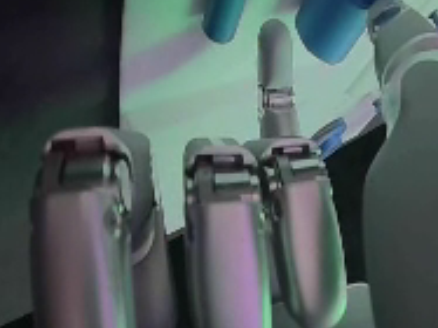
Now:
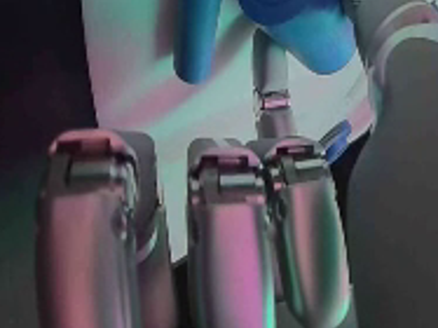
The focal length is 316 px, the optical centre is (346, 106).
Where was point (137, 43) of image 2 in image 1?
out of view
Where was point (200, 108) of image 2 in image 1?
[220, 73]
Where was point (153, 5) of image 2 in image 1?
out of view
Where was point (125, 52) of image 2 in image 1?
[160, 3]
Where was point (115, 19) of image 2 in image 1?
out of view
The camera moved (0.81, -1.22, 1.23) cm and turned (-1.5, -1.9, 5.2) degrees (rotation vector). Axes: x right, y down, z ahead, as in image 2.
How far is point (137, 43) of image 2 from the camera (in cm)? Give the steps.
Same point in image 1: out of view, so can't triangulate
Estimated depth ≈ 9.4 cm
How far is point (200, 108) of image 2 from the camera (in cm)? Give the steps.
Same point in image 1: (220, 73)
Lens distortion: too large to triangulate
Estimated depth ≈ 14.8 cm
